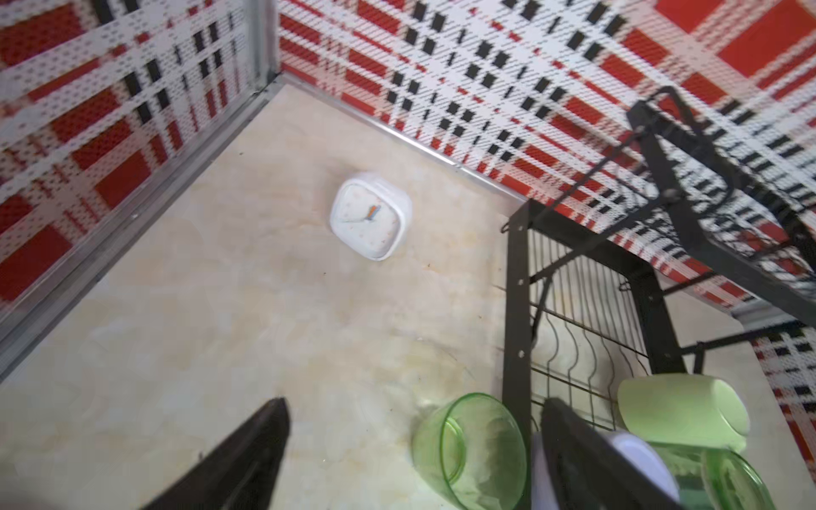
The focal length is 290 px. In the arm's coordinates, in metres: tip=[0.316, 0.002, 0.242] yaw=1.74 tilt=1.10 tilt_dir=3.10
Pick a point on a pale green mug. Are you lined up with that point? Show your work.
Pale green mug: at (675, 408)
Going straight down, the gripper lands at: (317, 445)
Gap right in the image ≈ 0.392 m
Gap up in the image ≈ 0.034 m
Image right, in the arm's axes = (cos(yaw), sin(yaw)) = (cos(1.74), sin(1.74)) = (-0.168, 0.986)
Image up, in the arm's axes = (-sin(yaw), cos(yaw)) = (-0.986, -0.168)
Move = gap right × image right + gap up × image up = 0.392 × (-0.168, 0.986) + 0.034 × (-0.986, -0.168) = (-0.099, 0.381) m
Goal = tip + move = (0.316, 0.002) + (-0.099, 0.381) = (0.217, 0.383) m
Length of the move = √((-0.099)² + 0.381²) = 0.394 m
Lined up (within 0.02 m)? 0.394 ≥ 0.02, so no
